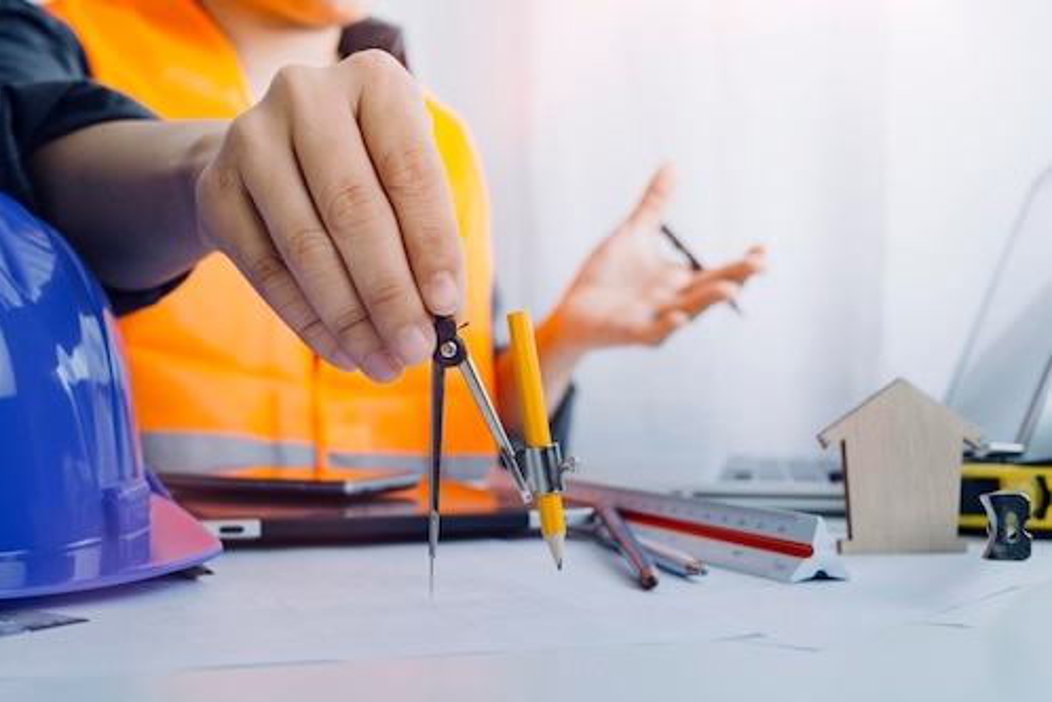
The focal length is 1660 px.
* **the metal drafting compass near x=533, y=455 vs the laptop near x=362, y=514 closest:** metal drafting compass
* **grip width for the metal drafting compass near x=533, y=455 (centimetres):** 6
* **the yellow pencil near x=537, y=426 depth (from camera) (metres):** 0.79
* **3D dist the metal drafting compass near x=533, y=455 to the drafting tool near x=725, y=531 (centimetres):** 24
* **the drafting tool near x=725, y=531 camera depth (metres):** 0.97
